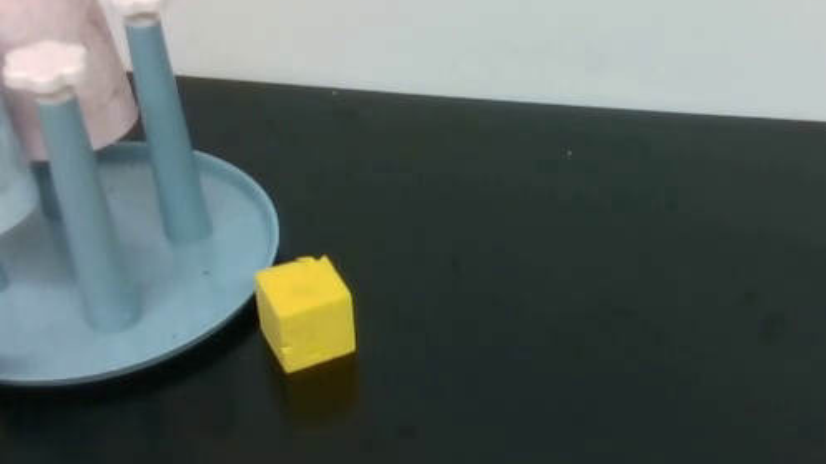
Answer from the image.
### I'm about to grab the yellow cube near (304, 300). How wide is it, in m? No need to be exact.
0.04 m

